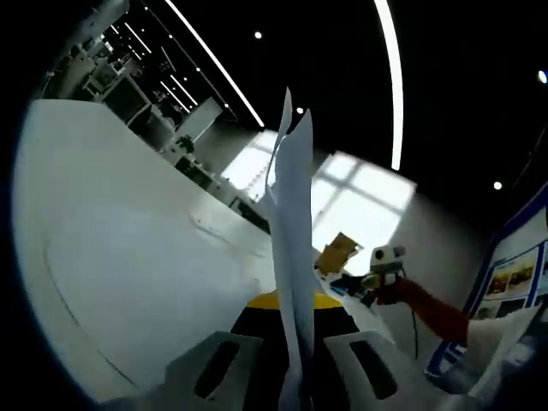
**How far away does pixel (369,214) sit from the point where this was shot? Roughly is fine.**
Roughly 2.6 meters.

**How far away does pixel (160,168) sit from the point where this was shot? Roughly is fine.**
Roughly 0.5 meters.

**How far away does pixel (346,260) sit from the point where this was shot? Roughly is fine.**
Roughly 1.7 meters.

**How far away does pixel (189,208) sit from the point where this was shot? Roughly is fine.**
Roughly 0.4 meters.

**How far away does pixel (257,205) sit from the point where this was shot? Roughly is fine.**
Roughly 3.5 meters.

**How far away does pixel (262,211) sit from the point where this was shot? Roughly is fine.**
Roughly 3.4 meters.

**how far away is pixel (346,260) from pixel (193,289)
Roughly is fine.**
Roughly 1.7 meters.

